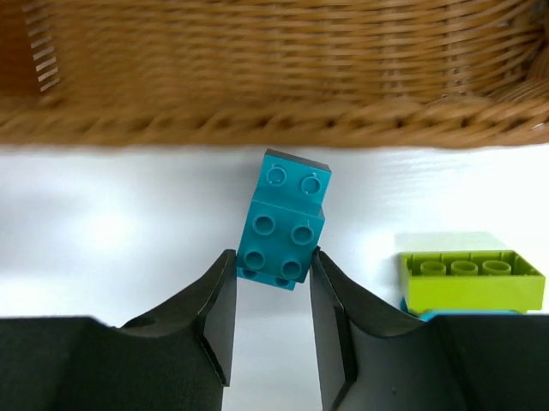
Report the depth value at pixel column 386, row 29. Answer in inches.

It's about 6.4 in away.

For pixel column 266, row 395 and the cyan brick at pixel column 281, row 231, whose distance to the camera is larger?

Pixel column 266, row 395 lies farther out.

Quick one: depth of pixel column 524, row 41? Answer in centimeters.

It's 15.2 cm away.

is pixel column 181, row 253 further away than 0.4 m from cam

no

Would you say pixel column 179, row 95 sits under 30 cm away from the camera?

yes

